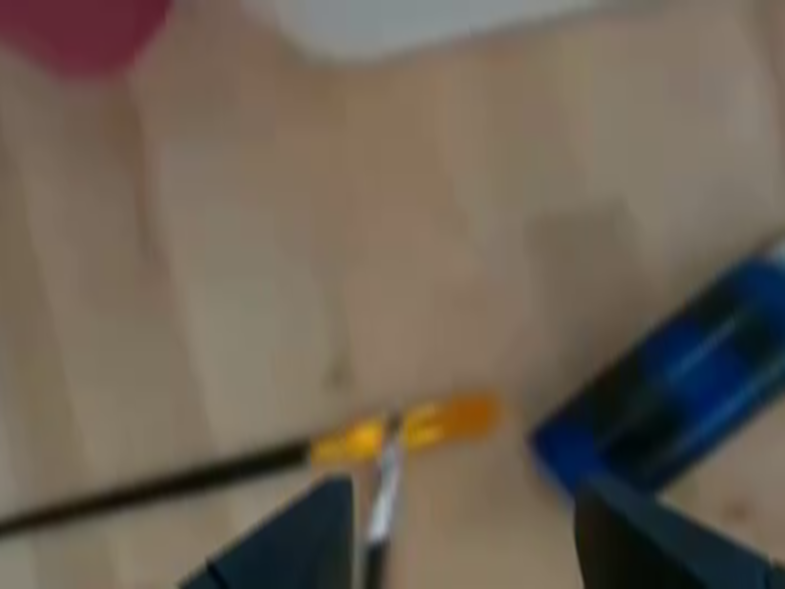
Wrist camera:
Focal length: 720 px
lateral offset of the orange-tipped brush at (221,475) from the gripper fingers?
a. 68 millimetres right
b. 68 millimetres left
b
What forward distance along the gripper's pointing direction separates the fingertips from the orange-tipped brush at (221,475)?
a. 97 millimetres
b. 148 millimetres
a
